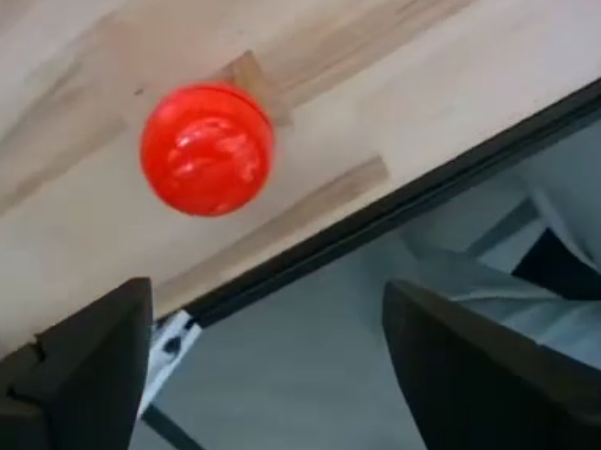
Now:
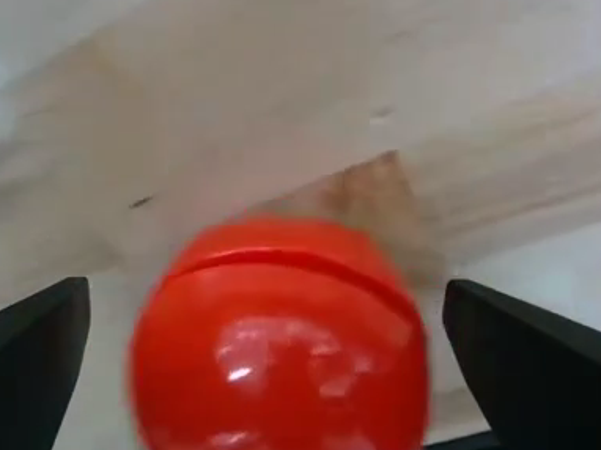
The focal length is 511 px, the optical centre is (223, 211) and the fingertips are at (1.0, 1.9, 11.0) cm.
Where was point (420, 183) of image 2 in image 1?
[265, 65]
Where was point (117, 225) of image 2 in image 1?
[126, 106]
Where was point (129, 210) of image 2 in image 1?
[132, 95]
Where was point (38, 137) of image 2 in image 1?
[87, 63]
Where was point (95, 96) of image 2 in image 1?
[113, 38]
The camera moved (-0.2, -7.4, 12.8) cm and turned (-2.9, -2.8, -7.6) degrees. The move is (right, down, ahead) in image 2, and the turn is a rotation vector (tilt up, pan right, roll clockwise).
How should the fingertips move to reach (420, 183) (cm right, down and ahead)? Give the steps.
Same point in image 1: (265, 65)
Lens distortion: small
Corrected for the turn = (265, 65) rotated by (2.9, 2.8, 7.6) degrees = (312, 44)
Disparity in y = 44 − 183 = -139 px
Pixels from centre = 44 − 211 = -167 px
Depth = (focal length × move down − pixels from centre × move ahead) / disparity = (511 × (-7.4) − (-167) × 12.8) / (-139) = (-3781.4 − (-2137.6)) / (-139) = -1643.8 / (-139) = 11.8 cm
Right of the camera = (x − centre x) × depth / focal length = (420 − 223) × 11.8 / 511 = 4.5 cm
Down from the camera = (y − centre y) × depth / focal length = (183 − 211) × 11.8 / 511 = -0.6 cm
Offset = (right, down, depth) − fingertips = (4.5, -0.6, 11.8) − (1.0, 1.9, 11.0) = (3.5, -2.5, 0.8) cm
Between the fingers? no
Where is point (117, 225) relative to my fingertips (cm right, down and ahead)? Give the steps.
Same point in image 1: (126, 106)
Lens distortion: small
Corrected for the turn = (126, 106) rotated by (2.9, 2.8, 7.6) degrees = (167, 69)
Disparity in y = 69 − 225 = -156 px
Pixels from centre = 69 − 211 = -142 px
Depth = (focal length × move down − pixels from centre × move ahead) / disparity = (511 × (-7.4) − (-142) × 12.8) / (-156) = (-3781.4 − (-1817.6)) / (-156) = -1963.8 / (-156) = 12.6 cm
Right of the camera = (x − centre x) × depth / focal length = (117 − 223) × 12.6 / 511 = -2.6 cm
Down from the camera = (y − centre y) × depth / focal length = (225 − 211) × 12.6 / 511 = 0.3 cm
Offset = (right, down, depth) − fingertips = (-2.6, 0.3, 12.6) − (1.0, 1.9, 11.0) = (-3.6, -1.6, 1.6) cm
Between the fingers? no
